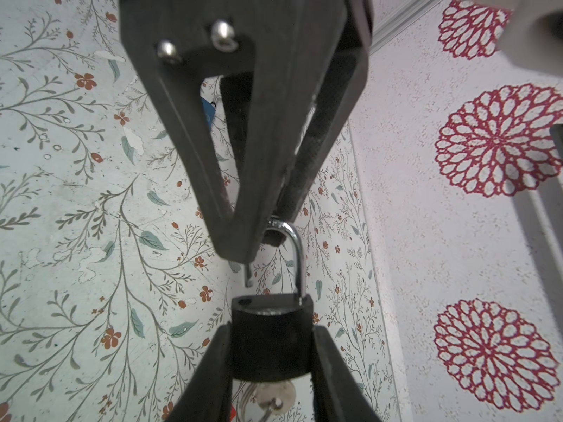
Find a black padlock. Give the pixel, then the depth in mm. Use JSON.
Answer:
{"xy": [271, 339], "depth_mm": 87}

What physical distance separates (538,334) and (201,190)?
60.7cm

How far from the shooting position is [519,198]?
45.2 cm

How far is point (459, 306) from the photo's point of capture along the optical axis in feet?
1.634

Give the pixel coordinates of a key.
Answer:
[272, 400]

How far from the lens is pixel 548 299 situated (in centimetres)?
41.6

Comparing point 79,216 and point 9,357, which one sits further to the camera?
point 79,216

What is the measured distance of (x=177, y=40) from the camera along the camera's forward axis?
6.3cm

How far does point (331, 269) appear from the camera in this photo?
460 mm

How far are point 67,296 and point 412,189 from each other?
0.645m

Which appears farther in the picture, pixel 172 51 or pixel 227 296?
pixel 227 296

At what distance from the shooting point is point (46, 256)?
0.193 metres

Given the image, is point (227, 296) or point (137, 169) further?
point (227, 296)

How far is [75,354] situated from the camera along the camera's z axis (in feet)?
0.633

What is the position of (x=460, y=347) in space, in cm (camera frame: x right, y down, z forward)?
(35.4, 25.5, 48.9)

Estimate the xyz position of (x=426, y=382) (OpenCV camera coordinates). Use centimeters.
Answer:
(30.7, 34.1, 52.2)

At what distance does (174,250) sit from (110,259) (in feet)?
0.198

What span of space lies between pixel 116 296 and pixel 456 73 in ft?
2.435

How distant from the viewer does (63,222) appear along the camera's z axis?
0.205m
